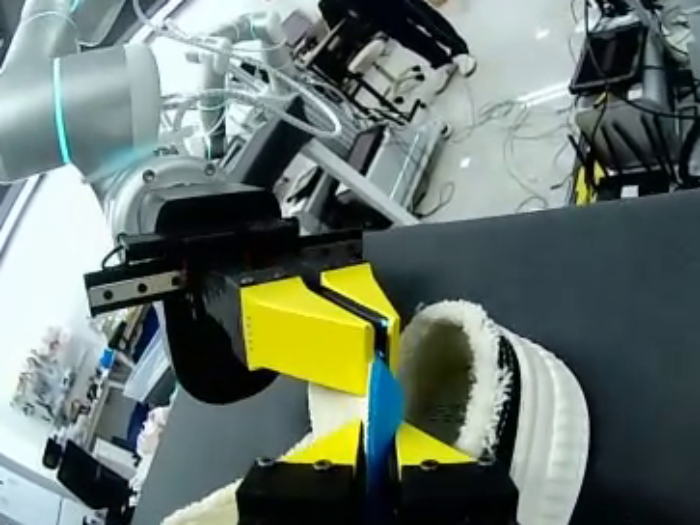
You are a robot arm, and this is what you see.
what depth is the shoe at <531, 402> at
1) 55 mm
2) 194 mm
3) 104 mm

3

What's the distance to the thin blue insole at <380, 402> from the camera position?
1) 305 mm
2) 173 mm
3) 99 mm
4) 537 mm

3

distance camera the surface at <527, 425>
1) 31 mm
2) 100 mm
3) 17 mm
4) 56 mm

2

